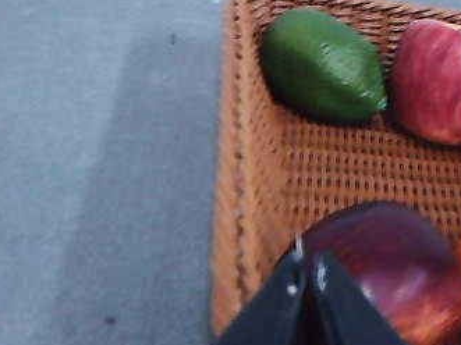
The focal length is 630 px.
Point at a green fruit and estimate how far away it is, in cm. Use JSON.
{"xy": [322, 64], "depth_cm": 34.9}
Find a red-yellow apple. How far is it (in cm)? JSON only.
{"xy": [453, 81], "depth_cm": 33.9}
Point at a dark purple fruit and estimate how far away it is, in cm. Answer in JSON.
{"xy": [397, 274], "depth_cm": 20.4}
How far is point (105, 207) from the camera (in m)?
0.30
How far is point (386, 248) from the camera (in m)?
0.21
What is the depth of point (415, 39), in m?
0.35
